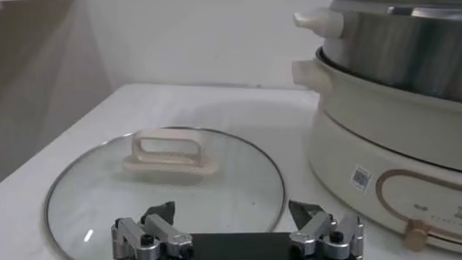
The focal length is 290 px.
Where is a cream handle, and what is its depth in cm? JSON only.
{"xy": [164, 135], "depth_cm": 33.6}
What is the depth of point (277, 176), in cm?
37.7
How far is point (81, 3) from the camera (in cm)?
63.5
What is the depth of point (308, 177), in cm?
37.9
